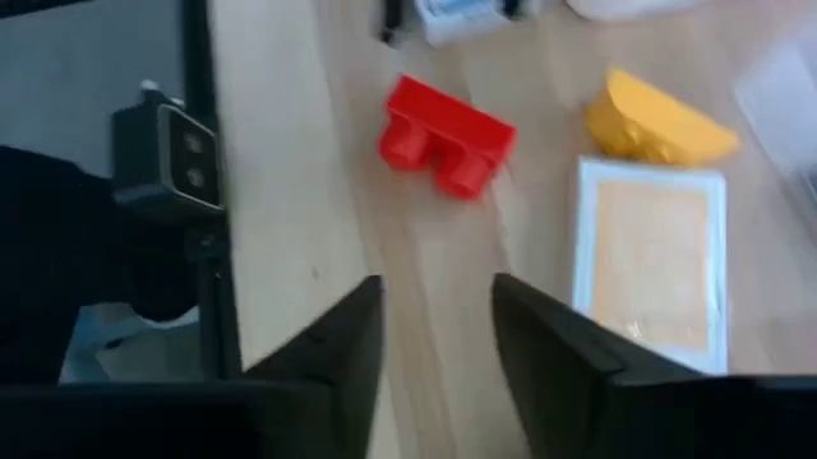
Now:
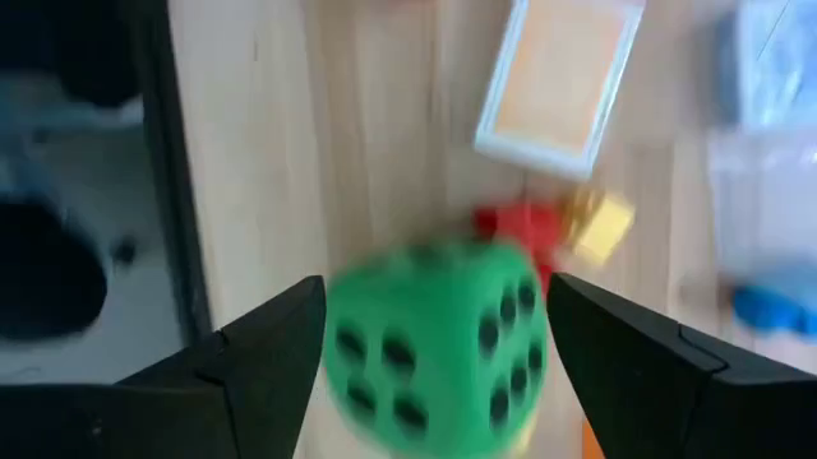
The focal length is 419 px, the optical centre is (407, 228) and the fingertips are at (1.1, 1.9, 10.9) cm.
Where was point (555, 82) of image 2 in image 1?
[651, 277]
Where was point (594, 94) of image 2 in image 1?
[700, 288]
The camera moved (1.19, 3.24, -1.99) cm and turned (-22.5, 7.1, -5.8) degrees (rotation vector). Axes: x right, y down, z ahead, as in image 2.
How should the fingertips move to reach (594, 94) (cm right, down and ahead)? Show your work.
Match in image 1: (700, 288)
Lens distortion: small
Without the rotation = (700, 288) rotated by (22.5, -7.1, 5.8) degrees = (632, 148)
Shift in y = 148 − 94 = 54 px
Pixels from centre = 148 − 228 = -80 px
Depth = (focal length × move down − pixels from centre × move ahead) / shift = (419 × 3.24 − (-80) × (-1.99)) / 54 = (1357.56 − 159.2) / 54 = 1198.36 / 54 = 22.2 cm
Right of the camera = (x − centre x) × depth / focal length = (594 − 407) × 22.2 / 419 = 9.9 cm
Down from the camera = (y − centre y) × depth / focal length = (94 − 228) × 22.2 / 419 = -7.1 cm
From the fingertips = (right, down, depth) − fingertips = (9.9, -7.1, 22.2) − (1.1, 1.9, 10.9) = (8.8, -9.0, 11.3) cm
Between the fingers? no
